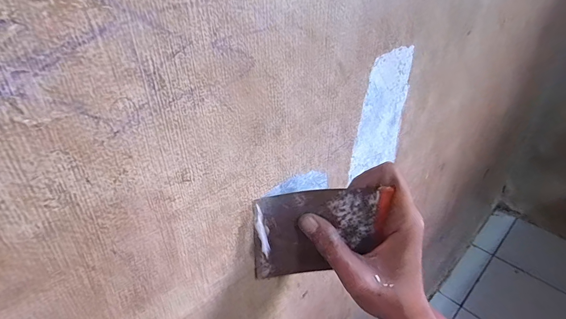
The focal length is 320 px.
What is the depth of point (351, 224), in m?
0.235
